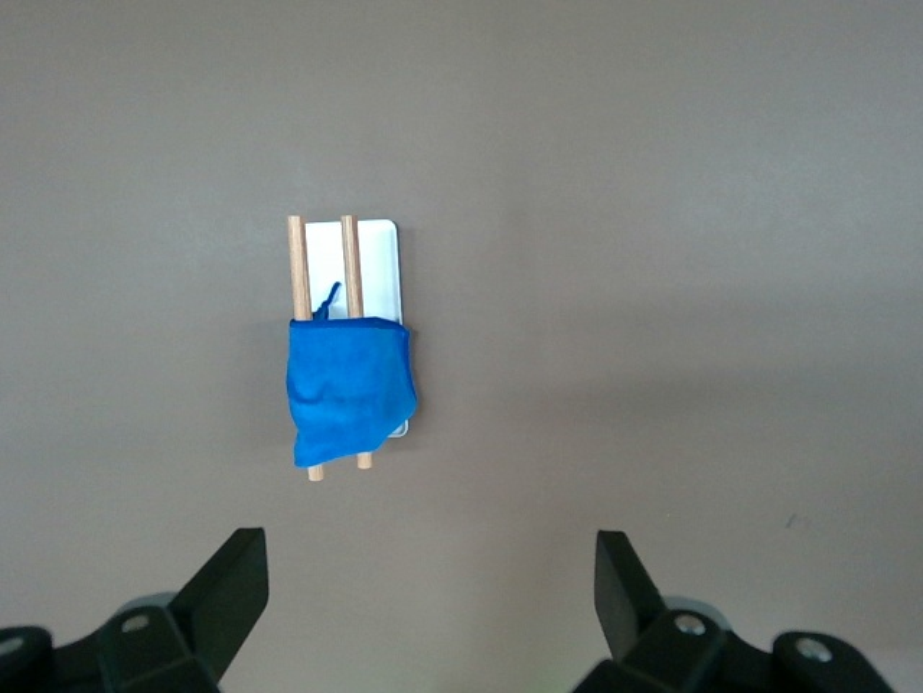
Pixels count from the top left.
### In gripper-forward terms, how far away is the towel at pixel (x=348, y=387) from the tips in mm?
353

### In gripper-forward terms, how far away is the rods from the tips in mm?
335

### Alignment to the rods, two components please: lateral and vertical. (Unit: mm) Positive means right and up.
(-139, 114)

